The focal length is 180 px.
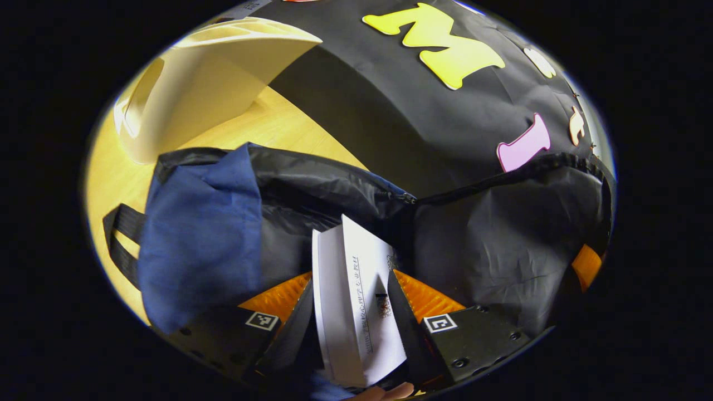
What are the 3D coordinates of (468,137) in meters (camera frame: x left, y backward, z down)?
(-0.285, -0.354, -0.188)

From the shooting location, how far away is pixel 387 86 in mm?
309

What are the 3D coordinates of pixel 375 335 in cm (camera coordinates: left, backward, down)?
(-1.3, -9.1, 10.6)

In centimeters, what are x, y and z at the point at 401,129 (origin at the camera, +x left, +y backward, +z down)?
(-10.9, -37.8, -19.9)

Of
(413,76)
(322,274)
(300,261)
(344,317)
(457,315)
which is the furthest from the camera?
(413,76)

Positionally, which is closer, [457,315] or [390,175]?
[457,315]

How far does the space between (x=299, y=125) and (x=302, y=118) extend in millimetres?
42

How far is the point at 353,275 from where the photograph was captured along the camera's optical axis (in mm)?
111

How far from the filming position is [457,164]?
1.290 feet

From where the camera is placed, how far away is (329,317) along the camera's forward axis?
0.316 feet

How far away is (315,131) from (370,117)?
0.13 meters

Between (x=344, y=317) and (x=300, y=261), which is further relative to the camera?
(x=300, y=261)

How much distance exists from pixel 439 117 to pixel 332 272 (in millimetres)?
441

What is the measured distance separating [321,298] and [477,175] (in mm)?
476

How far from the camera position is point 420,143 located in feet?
1.29

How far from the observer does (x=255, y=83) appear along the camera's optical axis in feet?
0.56

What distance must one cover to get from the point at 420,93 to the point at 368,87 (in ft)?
0.44

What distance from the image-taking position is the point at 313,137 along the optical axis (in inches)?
13.32

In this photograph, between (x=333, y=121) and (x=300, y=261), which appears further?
(x=333, y=121)

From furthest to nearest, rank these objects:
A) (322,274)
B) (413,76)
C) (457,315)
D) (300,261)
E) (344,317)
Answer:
1. (413,76)
2. (300,261)
3. (322,274)
4. (344,317)
5. (457,315)

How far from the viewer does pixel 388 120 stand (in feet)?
1.20

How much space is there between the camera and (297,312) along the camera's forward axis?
0.08 m

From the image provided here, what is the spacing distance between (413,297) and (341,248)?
0.06 metres
